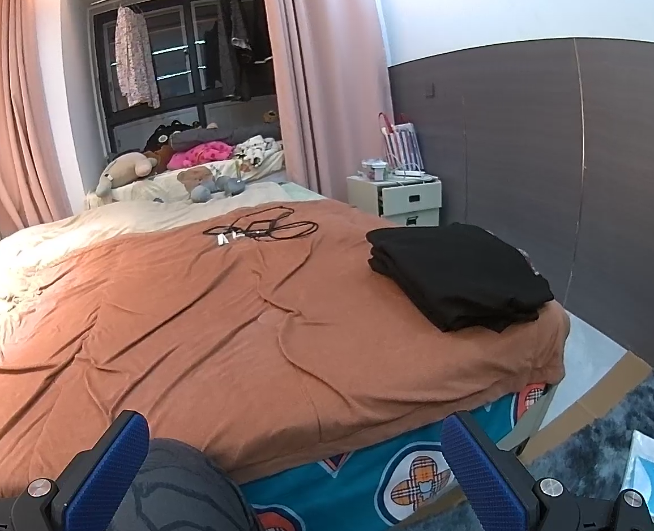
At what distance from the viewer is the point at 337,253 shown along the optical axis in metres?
0.686

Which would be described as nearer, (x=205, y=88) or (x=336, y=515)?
(x=336, y=515)

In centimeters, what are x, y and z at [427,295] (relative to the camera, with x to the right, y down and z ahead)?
(12.6, 3.5, 43.0)

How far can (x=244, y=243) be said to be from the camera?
784 mm

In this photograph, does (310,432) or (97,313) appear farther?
(97,313)

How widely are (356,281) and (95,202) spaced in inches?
57.55

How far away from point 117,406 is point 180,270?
395mm

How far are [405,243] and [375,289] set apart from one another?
86 mm

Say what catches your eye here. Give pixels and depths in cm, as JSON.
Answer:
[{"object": "folded black pants", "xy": [460, 277], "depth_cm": 43.7}]

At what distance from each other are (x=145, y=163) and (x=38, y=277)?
962 mm

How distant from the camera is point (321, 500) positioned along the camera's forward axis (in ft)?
1.162

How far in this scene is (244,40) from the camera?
1641 mm

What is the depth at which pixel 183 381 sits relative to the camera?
0.363 m

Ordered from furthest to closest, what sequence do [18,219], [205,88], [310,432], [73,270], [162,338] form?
[205,88], [18,219], [73,270], [162,338], [310,432]

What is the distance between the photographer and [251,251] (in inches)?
28.94

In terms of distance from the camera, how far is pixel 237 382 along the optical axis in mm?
360

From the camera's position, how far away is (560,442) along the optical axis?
573 millimetres

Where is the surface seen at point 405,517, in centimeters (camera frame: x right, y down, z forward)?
(11.9, 34.1, 39.0)
